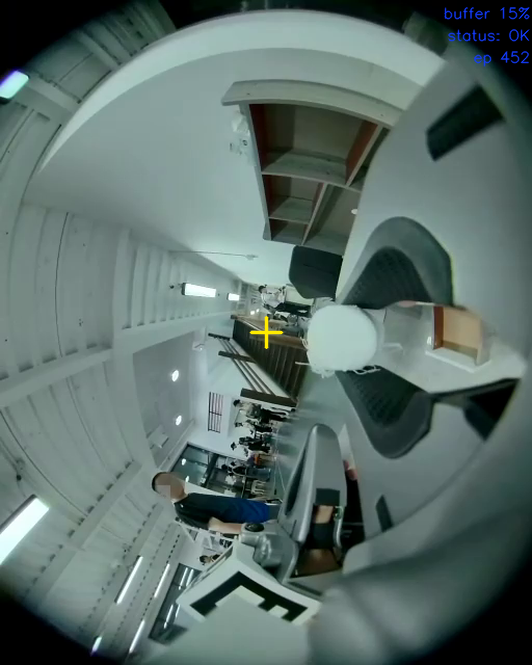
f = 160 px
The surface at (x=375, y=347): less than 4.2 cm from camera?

No.

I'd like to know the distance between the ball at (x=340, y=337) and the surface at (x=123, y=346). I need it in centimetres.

195

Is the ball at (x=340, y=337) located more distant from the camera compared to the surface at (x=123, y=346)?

No.

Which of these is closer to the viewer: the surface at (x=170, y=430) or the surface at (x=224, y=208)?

surface at (x=224, y=208)

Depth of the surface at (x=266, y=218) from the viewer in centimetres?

69

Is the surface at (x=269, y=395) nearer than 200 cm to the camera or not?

No.

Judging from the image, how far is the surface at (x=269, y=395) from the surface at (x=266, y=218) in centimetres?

336

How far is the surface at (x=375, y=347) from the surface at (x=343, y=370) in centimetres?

2

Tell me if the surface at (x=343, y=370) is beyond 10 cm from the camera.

No.

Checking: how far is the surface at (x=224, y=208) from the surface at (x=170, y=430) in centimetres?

733

